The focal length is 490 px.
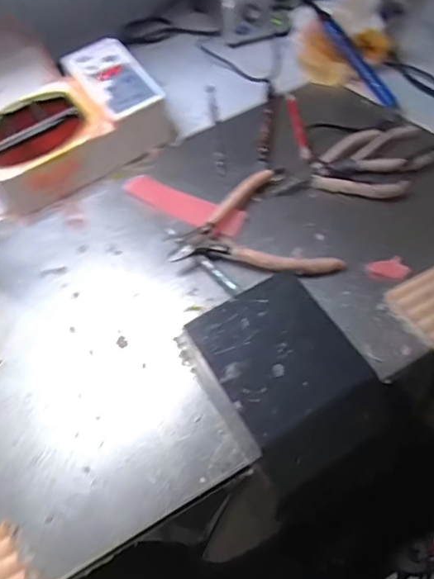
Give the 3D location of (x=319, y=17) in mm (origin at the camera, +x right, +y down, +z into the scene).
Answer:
(119, -315, 567)

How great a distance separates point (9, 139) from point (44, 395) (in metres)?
0.265

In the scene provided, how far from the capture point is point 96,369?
396 mm

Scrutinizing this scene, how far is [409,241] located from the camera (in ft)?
1.579

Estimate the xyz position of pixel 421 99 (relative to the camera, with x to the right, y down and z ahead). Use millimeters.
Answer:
(230, -214, 556)

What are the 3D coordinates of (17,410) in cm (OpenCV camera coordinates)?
(-15.6, 9.5, 38.4)

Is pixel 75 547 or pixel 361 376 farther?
pixel 75 547

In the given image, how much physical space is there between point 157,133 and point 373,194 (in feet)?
0.781

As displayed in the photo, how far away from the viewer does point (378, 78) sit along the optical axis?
1.801ft

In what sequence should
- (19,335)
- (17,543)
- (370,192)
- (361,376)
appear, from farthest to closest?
(370,192), (19,335), (17,543), (361,376)

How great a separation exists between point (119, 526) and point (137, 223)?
263 mm

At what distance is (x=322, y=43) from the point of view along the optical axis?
22.21 inches

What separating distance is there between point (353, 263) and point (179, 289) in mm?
154

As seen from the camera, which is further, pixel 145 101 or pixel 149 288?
pixel 145 101

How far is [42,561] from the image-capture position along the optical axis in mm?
329

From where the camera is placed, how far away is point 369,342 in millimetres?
394

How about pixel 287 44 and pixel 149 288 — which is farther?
pixel 287 44

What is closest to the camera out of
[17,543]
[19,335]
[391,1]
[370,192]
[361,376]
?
[361,376]

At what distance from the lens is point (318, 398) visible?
0.288 meters

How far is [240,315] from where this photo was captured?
0.318 meters

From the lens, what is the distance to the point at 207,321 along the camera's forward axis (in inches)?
12.46

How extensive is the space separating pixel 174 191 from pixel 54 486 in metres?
0.287

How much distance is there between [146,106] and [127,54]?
0.079 meters
